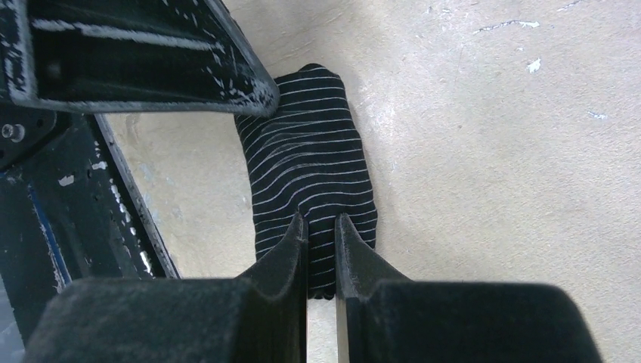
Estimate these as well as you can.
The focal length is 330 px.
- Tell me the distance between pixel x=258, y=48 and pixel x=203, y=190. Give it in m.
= 0.094
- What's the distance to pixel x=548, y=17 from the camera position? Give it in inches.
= 6.3
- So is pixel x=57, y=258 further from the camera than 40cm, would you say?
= no
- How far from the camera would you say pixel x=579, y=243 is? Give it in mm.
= 150
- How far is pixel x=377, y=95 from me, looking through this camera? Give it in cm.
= 17.9
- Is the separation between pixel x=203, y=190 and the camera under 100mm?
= no
